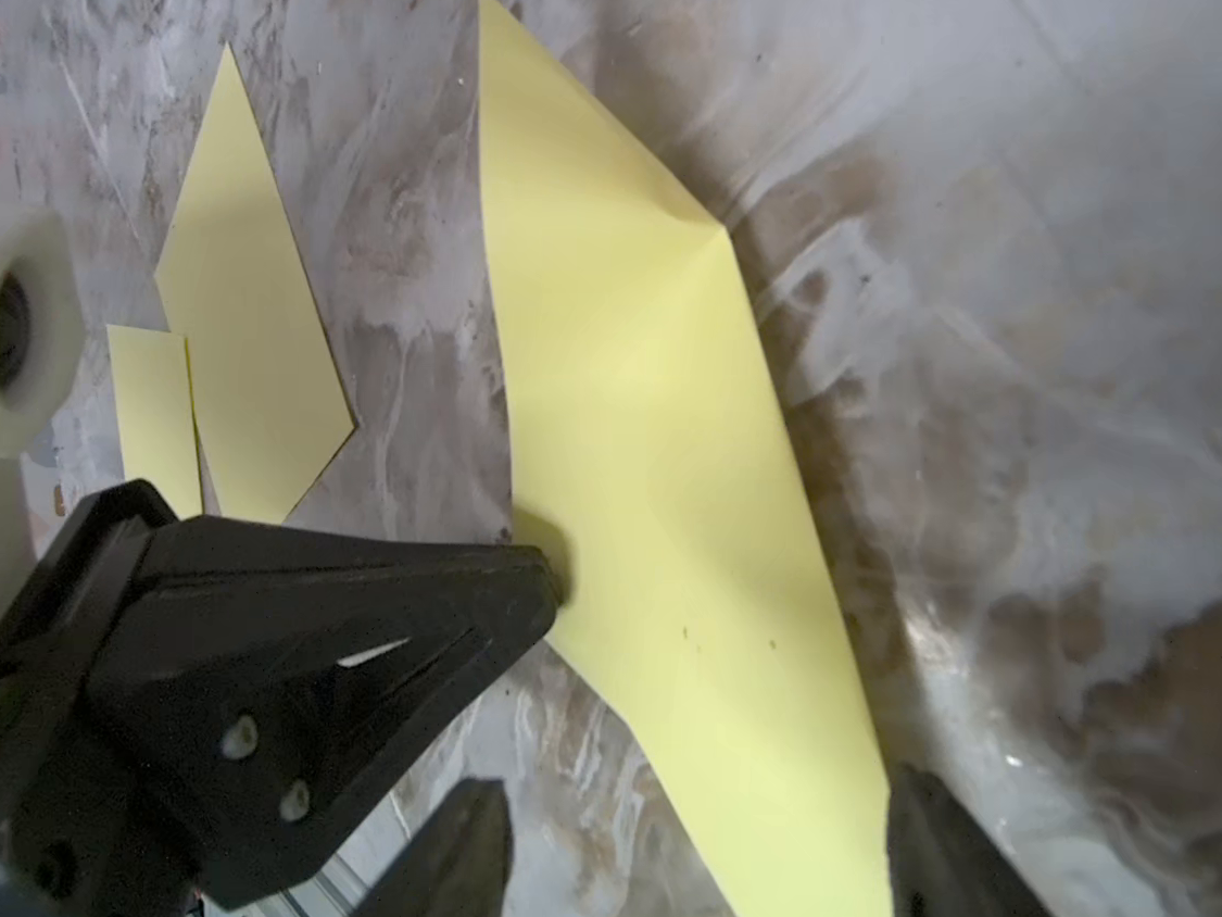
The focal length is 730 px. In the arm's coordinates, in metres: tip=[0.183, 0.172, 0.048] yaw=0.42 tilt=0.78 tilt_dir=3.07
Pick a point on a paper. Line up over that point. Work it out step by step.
Paper: at (643, 427)
Where the gripper would land: (840, 707)
Gap right in the image: about -0.044 m
Gap up in the image: about 0.039 m
Image right, in the arm's axes = (cos(yaw), sin(yaw)) = (cos(0.42), sin(0.42)) = (0.913, 0.408)
Image up, in the arm's axes = (-sin(yaw), cos(yaw)) = (-0.408, 0.913)
Move = gap right * image right + gap up * image up = -0.044 * (0.913, 0.408) + 0.039 * (-0.408, 0.913) = (-0.056, 0.018) m
Goal = tip + move = (0.183, 0.172) + (-0.056, 0.018) = (0.127, 0.190) m
Distance to move = sqrt((-0.056)^2 + 0.018^2) = 0.059 m
Lined up before moving (within 0.02 m)? 0.059 >= 0.02, so no
